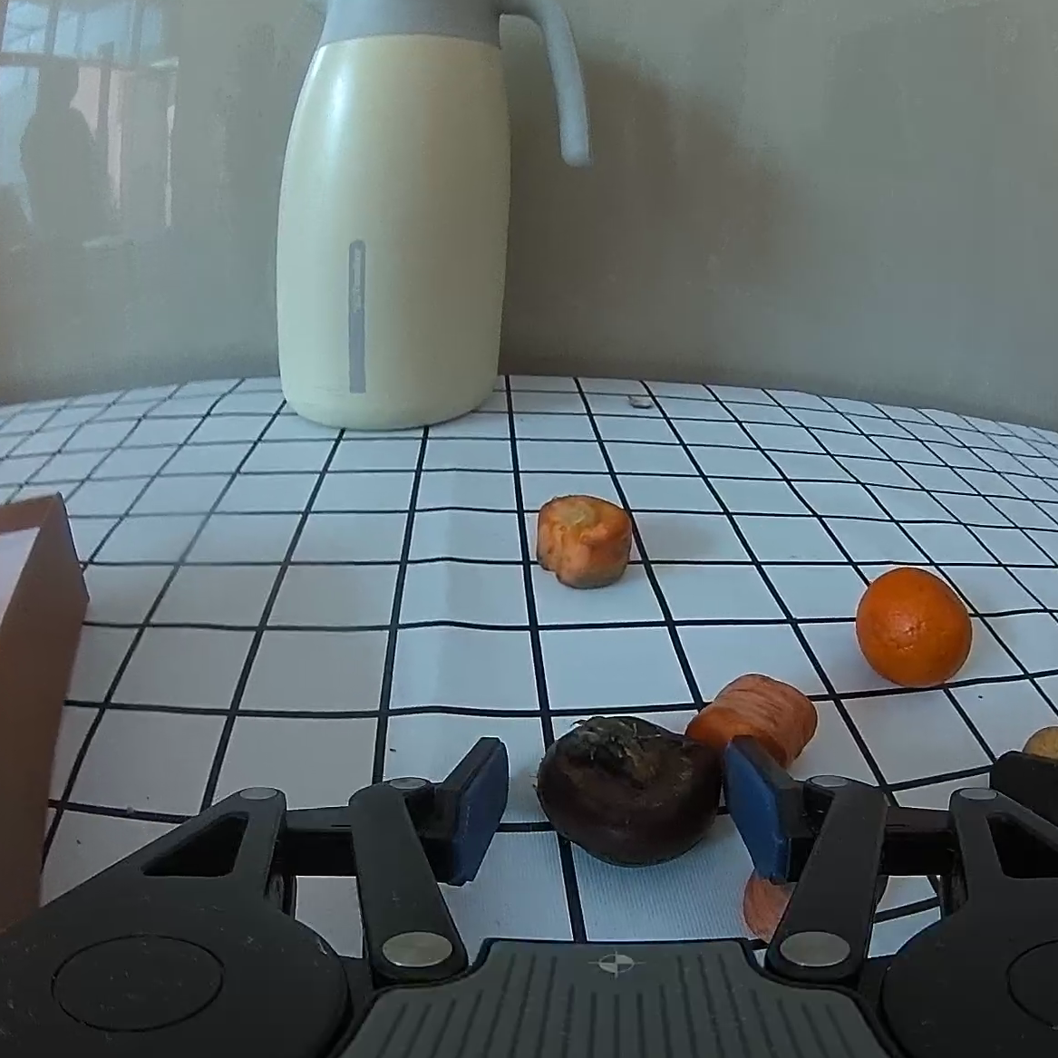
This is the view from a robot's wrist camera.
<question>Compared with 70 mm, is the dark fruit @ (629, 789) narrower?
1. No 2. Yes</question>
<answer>2</answer>
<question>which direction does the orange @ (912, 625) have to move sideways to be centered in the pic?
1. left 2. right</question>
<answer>1</answer>
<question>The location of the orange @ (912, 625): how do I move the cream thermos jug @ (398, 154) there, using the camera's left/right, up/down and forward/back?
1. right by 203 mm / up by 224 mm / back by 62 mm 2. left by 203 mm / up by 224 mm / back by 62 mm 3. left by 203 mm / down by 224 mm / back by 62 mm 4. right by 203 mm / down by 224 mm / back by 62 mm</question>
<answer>4</answer>
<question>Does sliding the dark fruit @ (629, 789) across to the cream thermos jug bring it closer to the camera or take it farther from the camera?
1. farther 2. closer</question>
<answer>1</answer>
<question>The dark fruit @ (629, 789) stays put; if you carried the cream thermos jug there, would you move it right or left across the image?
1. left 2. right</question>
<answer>2</answer>
